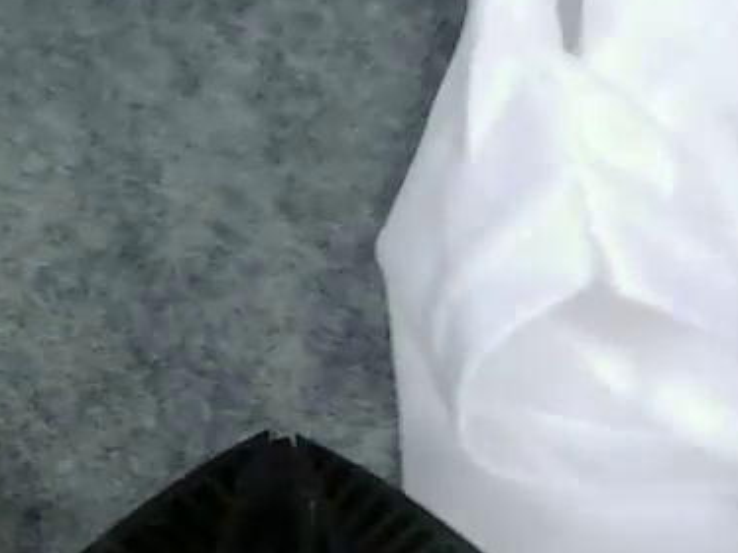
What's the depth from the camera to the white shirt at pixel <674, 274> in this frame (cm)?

~14.7 cm

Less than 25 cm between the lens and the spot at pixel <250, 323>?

Yep

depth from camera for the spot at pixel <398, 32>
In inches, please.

~5.5 in

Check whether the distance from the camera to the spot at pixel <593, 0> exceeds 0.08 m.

Yep

